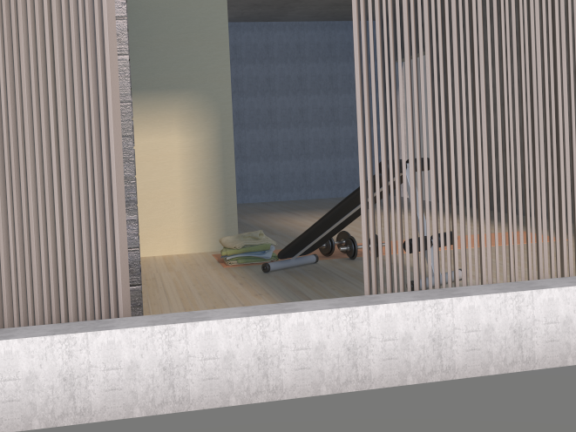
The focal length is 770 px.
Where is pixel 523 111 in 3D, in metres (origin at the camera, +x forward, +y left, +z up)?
(3.17, -0.97, 0.43)

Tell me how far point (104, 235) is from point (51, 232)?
19 cm

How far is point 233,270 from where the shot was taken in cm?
547

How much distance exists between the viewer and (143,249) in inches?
251

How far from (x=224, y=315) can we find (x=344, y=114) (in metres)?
9.55

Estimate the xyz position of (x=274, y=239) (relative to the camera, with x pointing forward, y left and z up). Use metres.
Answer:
(7.17, 0.12, -0.21)

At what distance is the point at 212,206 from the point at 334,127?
5.91 m

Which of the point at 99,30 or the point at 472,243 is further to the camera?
the point at 472,243

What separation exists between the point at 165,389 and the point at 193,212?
12.4 feet

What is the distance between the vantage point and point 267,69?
1177cm

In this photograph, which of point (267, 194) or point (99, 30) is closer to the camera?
point (99, 30)

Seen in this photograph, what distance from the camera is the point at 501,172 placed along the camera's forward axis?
3163 millimetres

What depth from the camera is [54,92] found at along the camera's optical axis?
2.78 m

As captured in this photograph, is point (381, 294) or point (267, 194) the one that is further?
point (267, 194)

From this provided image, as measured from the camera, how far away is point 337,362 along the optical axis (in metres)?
2.86

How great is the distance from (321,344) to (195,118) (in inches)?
152

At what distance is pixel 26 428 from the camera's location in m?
2.64

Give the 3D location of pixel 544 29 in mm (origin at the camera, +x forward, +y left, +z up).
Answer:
(3156, -1061, 774)

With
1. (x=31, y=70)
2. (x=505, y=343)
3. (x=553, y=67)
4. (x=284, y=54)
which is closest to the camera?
(x=31, y=70)

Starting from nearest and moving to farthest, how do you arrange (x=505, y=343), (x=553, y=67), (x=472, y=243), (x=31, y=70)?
(x=31, y=70) < (x=505, y=343) < (x=553, y=67) < (x=472, y=243)

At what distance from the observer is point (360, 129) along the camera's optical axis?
302cm

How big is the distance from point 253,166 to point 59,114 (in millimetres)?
9085

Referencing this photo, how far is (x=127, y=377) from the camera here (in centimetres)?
270
